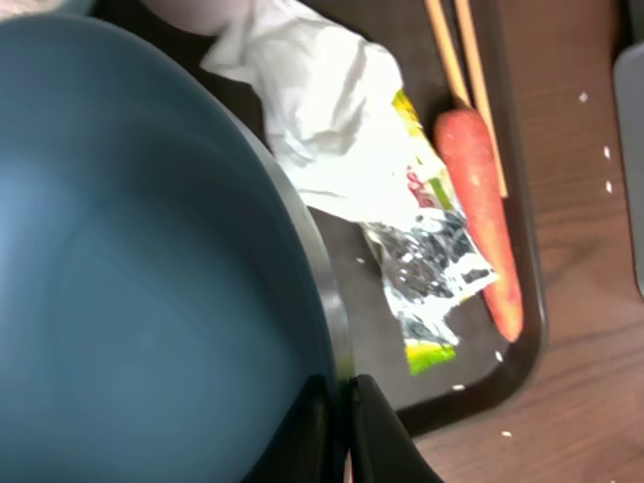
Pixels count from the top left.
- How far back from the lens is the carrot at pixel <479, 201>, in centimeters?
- About 22.1 cm from the camera.
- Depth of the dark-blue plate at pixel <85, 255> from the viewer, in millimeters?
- Looks like 142 mm.
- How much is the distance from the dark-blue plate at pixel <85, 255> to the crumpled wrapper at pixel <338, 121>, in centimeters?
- Roughly 12.2 cm in a straight line.
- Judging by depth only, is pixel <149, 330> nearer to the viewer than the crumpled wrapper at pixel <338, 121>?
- yes
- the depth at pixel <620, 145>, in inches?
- 10.9 in from the camera.
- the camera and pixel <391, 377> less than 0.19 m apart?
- no
